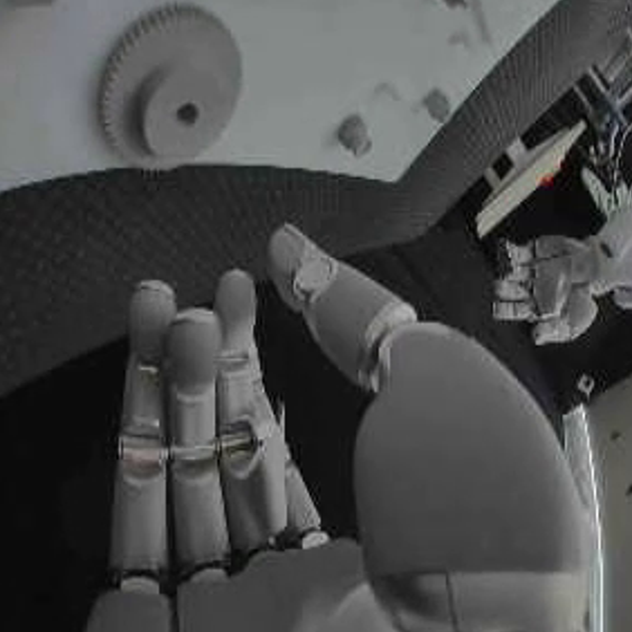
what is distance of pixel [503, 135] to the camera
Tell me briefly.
From the lens, pixel [503, 135] is about 48.7 centimetres away.
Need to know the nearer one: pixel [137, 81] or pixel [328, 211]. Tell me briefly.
The nearer to the camera, of pixel [137, 81] and pixel [328, 211], is pixel [137, 81].
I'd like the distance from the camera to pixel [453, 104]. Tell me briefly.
Pixel [453, 104] has a depth from the camera of 28.1 centimetres.
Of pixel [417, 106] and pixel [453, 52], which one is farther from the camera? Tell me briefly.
Of pixel [453, 52] and pixel [417, 106], the more distant from the viewpoint is pixel [417, 106].
